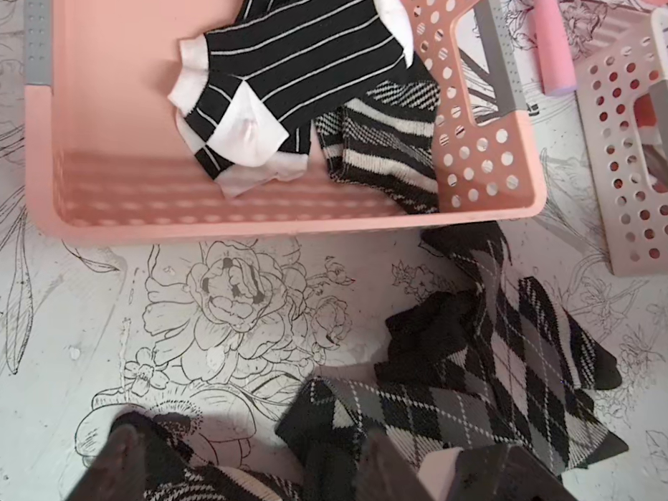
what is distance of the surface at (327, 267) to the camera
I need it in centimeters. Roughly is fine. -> 34 cm
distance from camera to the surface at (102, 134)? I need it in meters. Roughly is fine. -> 0.27 m
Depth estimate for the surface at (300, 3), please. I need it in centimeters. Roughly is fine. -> 32 cm
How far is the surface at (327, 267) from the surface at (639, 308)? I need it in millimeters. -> 307 mm
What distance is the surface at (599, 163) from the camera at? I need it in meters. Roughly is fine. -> 0.48 m
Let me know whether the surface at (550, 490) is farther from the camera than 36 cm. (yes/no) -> no
